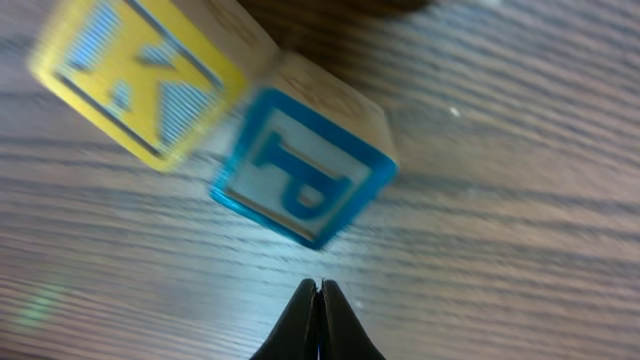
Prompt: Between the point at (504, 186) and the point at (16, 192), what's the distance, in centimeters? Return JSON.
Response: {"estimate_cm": 16.4}

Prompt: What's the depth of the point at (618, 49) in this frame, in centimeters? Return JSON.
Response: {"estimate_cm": 7.6}

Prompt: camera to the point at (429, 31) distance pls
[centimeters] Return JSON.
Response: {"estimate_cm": 7.7}

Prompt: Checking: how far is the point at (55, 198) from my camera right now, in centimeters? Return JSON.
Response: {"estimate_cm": 11.3}

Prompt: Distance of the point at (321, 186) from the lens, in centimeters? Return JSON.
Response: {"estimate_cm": 6.7}

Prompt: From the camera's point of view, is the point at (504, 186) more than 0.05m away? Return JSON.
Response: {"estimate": true}

